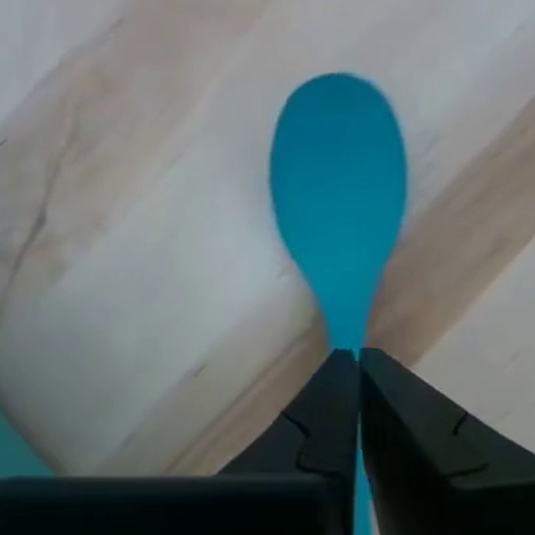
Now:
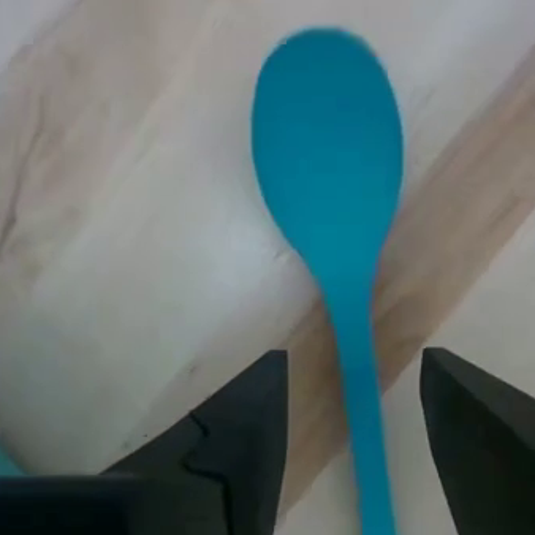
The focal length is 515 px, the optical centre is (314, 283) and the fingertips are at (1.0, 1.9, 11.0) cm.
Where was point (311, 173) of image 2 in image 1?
[322, 203]
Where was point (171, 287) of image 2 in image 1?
[184, 295]
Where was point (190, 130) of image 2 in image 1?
[214, 151]
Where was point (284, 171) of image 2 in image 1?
[298, 199]
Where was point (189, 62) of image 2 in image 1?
[217, 90]
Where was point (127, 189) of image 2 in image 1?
[151, 200]
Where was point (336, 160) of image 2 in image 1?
[346, 193]
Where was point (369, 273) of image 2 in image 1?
[367, 295]
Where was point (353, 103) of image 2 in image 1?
[367, 145]
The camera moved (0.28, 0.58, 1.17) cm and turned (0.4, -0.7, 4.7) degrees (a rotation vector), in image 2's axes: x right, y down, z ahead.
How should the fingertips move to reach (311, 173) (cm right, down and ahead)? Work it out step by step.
In image 1: (322, 203)
Lens distortion: small
Corrected for the turn = (322, 203) rotated by (-0.4, 0.7, -4.7) degrees = (322, 206)
Parallax in y = 206 - 173 = 33 px
Pixels from centre = 206 - 283 = -77 px
Depth = (focal length × move down - pixels from centre × move ahead) / parallax = (515 × 0.58 - (-77) × 1.17) / 33 = (298.7 - (-90.09)) / 33 = 388.79 / 33 = 11.8 cm
Right of the camera = (x - centre x) × depth / focal length = (311 - 314) × 11.8 / 515 = -0.1 cm
Down from the camera = (y - centre y) × depth / focal length = (173 - 283) × 11.8 / 515 = -2.5 cm
Offset = (right, down, depth) - fingertips = (-0.1, -2.5, 11.8) - (1.0, 1.9, 11.0) = (-1.1, -4.4, 0.8) cm
If I closed now, would that point be between the fingertips? no
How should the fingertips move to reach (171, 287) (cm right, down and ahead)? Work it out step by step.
In image 1: (184, 295)
Lens distortion: small
Corrected for the turn = (184, 295) rotated by (-0.4, 0.7, -4.7) degrees = (192, 309)
Parallax in y = 309 - 287 = 22 px
Pixels from centre = 309 - 283 = 26 px
Depth = (focal length × move down - pixels from centre × move ahead) / parallax = (515 × 0.58 - 26 × 1.17) / 22 = (298.7 - 30.42) / 22 = 268.28 / 22 = 12.2 cm
Right of the camera = (x - centre x) × depth / focal length = (171 - 314) × 12.2 / 515 = -3.4 cm
Down from the camera = (y - centre y) × depth / focal length = (287 - 283) × 12.2 / 515 = 0.1 cm
Offset = (right, down, depth) - fingertips = (-3.4, 0.1, 12.2) - (1.0, 1.9, 11.0) = (-4.4, -1.8, 1.2) cm
If I closed now, would that point be between the fingertips? no
